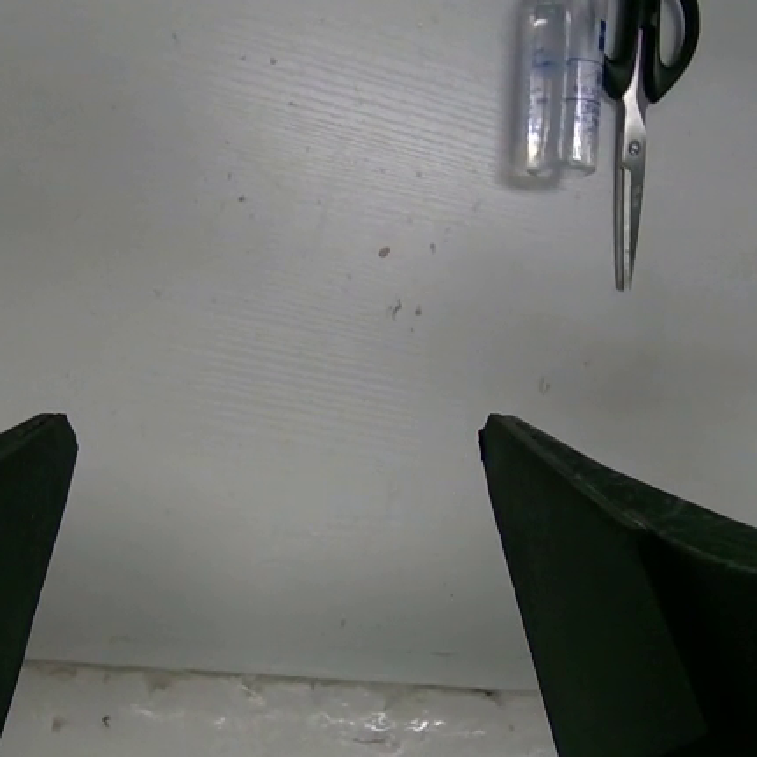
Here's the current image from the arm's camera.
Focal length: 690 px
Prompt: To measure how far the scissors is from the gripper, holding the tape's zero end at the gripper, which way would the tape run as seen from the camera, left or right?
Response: right

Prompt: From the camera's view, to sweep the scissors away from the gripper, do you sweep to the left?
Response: no

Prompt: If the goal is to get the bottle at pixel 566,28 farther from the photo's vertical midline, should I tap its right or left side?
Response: left

